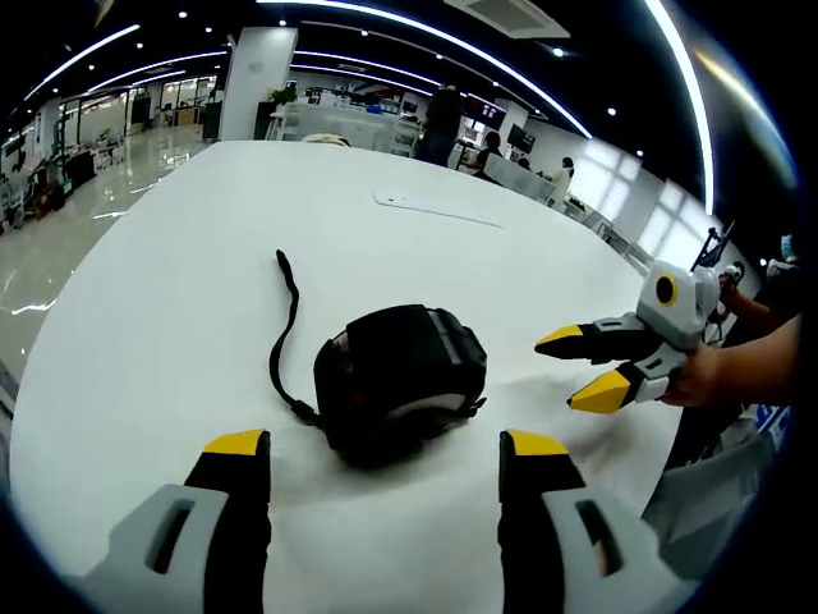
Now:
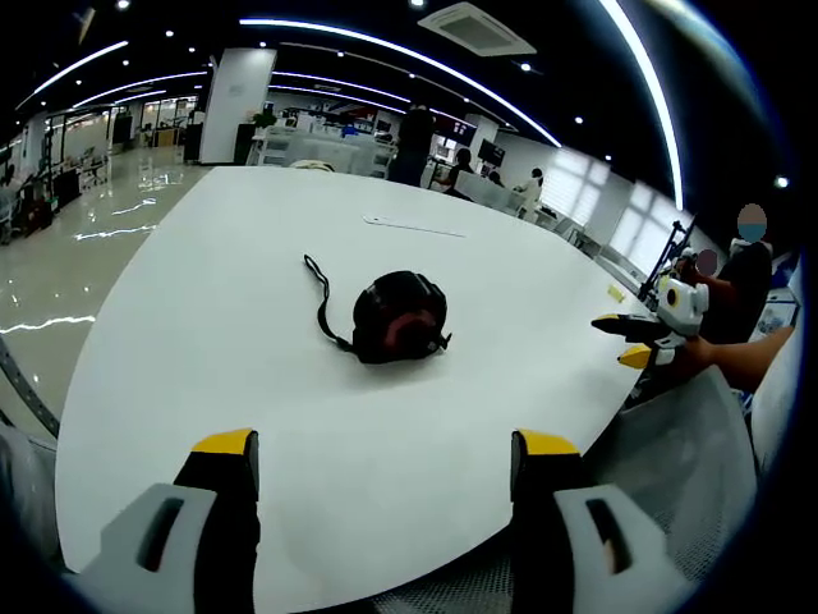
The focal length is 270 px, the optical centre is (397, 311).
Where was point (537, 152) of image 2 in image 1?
[568, 142]
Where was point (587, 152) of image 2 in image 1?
[618, 146]
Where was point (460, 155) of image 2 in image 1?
[489, 138]
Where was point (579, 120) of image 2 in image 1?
[612, 112]
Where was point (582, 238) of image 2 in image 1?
[609, 234]
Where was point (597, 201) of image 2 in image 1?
[626, 196]
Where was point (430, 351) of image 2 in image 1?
[449, 428]
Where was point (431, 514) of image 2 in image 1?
out of view
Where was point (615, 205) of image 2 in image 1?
[644, 202]
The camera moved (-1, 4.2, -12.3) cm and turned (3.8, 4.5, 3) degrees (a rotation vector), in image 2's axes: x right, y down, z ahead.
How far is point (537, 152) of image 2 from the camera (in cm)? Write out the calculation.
In image 1: (568, 142)
Lens distortion: too large to triangulate
Estimated depth ~ 529.7 cm
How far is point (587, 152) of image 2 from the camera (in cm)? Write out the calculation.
In image 1: (618, 146)
Lens distortion: too large to triangulate
Estimated depth ~ 418.0 cm
